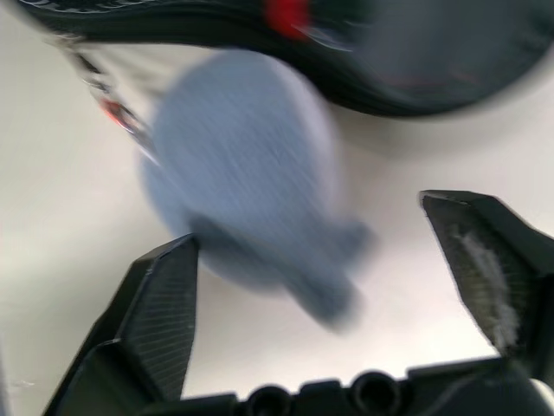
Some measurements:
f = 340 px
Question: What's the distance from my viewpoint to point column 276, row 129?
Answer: 0.097 metres

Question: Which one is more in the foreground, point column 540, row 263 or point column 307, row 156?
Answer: point column 540, row 263

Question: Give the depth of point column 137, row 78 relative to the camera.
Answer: 0.143 metres

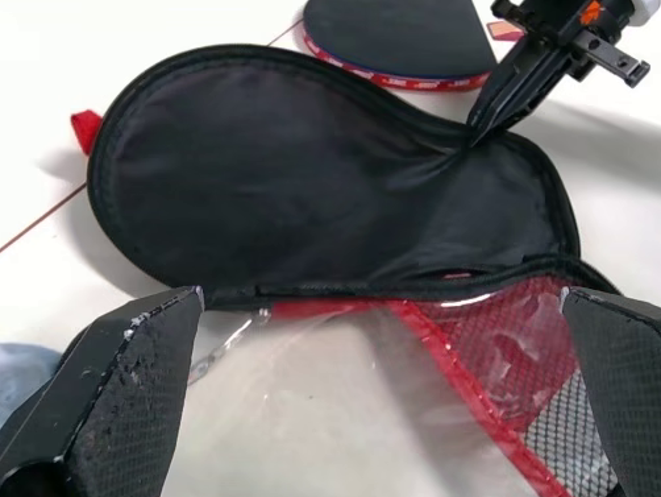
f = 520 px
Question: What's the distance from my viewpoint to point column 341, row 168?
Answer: 0.304 metres

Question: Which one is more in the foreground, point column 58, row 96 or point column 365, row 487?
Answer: point column 365, row 487

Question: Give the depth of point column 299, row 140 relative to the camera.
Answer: 0.314 metres

